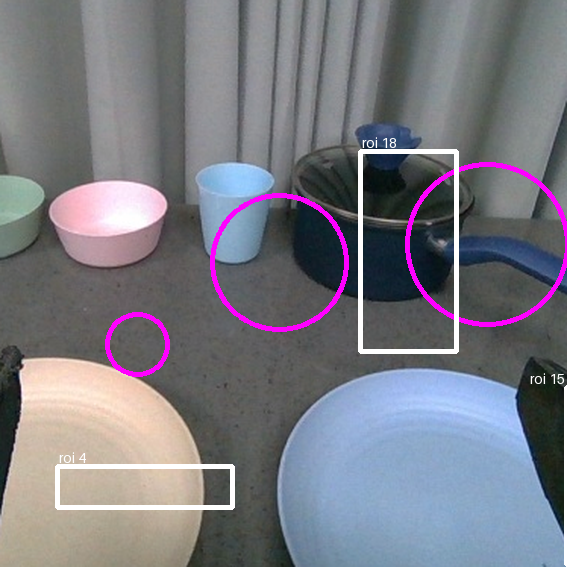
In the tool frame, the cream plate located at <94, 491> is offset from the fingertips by 8 centimetres left, 24 centimetres down and 16 centimetres forward.
